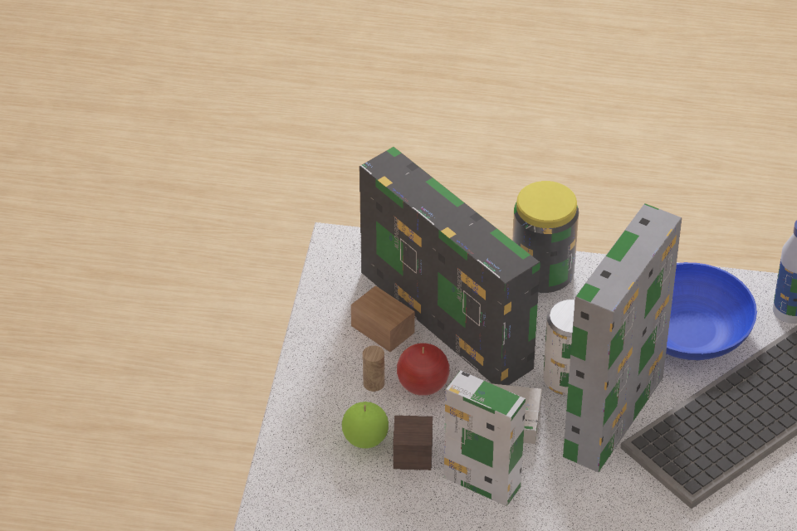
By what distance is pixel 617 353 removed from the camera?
110.12 inches

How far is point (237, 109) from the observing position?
14.739 ft

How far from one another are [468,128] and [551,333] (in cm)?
154.4

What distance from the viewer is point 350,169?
437.1 cm

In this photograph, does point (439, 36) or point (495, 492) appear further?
point (439, 36)

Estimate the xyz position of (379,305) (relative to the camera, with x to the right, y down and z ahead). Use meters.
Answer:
(-0.025, 0.054, 3.080)

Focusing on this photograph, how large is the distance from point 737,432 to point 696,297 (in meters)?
0.250

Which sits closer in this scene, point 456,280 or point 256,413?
point 456,280

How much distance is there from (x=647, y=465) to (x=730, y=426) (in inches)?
5.01

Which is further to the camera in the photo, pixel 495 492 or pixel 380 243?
pixel 380 243

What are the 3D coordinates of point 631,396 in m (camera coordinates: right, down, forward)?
(0.298, 0.167, 2.932)

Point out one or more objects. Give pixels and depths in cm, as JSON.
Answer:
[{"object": "box", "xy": [483, 437], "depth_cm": 282.3}, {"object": "bowl", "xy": [708, 313], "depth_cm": 312.0}]

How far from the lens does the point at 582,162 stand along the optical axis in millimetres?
4384

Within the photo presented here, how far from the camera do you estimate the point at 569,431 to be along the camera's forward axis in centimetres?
290.6

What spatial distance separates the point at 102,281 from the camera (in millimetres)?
4163

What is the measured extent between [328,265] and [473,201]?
114.8 centimetres

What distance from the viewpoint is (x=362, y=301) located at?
10.122 feet

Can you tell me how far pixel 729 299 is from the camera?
3117 millimetres
